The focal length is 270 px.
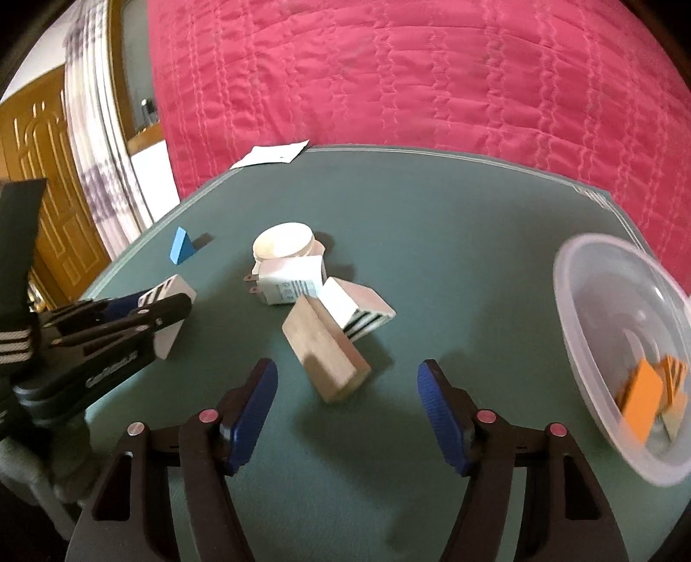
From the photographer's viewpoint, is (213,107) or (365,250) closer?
(365,250)

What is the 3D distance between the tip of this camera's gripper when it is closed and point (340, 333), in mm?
19

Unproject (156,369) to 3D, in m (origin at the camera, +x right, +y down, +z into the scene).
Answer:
(-0.141, 0.057, 0.156)

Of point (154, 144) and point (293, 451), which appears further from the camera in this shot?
point (154, 144)

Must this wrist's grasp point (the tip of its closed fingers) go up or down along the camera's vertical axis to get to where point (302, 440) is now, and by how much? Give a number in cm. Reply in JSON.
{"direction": "down", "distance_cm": 3.9}

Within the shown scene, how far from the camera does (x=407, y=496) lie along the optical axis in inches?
3.73

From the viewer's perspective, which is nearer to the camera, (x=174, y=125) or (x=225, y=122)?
(x=225, y=122)

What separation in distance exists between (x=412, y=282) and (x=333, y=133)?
0.43 metres

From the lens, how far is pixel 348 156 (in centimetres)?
41.5

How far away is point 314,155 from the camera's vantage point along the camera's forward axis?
44.4cm

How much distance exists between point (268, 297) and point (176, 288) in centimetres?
6.9

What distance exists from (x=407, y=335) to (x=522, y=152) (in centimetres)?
43.8

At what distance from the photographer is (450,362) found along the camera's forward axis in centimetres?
14.3

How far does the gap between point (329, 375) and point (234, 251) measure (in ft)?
0.58

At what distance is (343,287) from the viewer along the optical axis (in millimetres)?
155

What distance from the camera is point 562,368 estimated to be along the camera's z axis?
4.83 inches

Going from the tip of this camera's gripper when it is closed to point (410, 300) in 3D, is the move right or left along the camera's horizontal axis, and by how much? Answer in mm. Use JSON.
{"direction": "right", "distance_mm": 43}

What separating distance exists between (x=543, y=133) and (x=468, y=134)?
148 mm

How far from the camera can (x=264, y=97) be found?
0.45m

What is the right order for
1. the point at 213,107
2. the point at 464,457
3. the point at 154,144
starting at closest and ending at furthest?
the point at 464,457 < the point at 213,107 < the point at 154,144

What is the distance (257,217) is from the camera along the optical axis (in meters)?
0.29

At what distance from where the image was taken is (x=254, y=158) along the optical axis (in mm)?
472

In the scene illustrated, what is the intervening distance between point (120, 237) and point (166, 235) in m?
1.98

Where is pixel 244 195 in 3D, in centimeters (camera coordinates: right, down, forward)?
(-14.6, -14.0, 34.7)

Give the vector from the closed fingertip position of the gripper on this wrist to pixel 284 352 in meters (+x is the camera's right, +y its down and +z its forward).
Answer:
(-0.039, 0.001, 0.031)

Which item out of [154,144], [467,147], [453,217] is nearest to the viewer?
[453,217]

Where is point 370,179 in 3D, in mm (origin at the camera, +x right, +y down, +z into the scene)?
(33, -150, 329)
